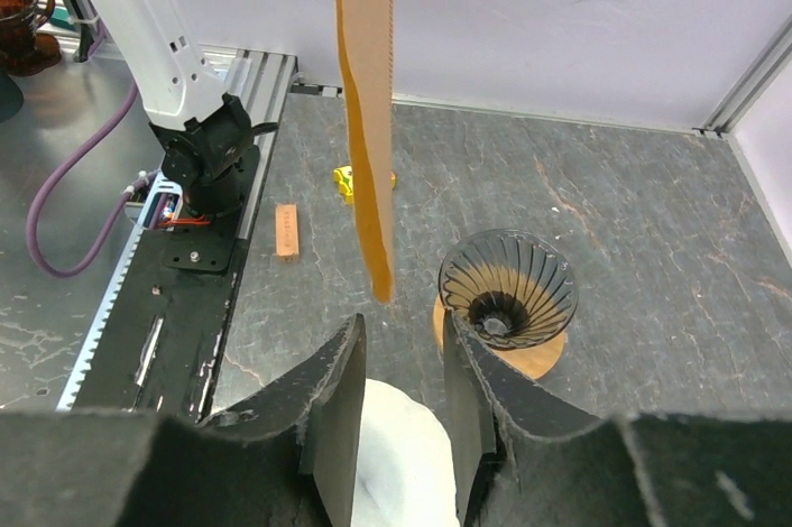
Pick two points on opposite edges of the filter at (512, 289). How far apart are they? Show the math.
Real span ≈ 10.8 cm
Opposite edges: (459, 242), (560, 332)
Apparent span = sqrt((560 - 459)^2 + (332 - 242)^2) = 135 px
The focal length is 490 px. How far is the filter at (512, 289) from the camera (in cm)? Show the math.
Depth = focal length * real span / apparent span = 490 * 10.8 / 135 = 39.2 cm
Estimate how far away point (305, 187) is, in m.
0.618
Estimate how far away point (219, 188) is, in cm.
52.9
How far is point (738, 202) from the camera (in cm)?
70.0
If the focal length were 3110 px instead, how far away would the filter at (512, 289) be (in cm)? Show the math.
Depth = focal length * real span / apparent span = 3110 * 10.8 / 135 = 248.8 cm
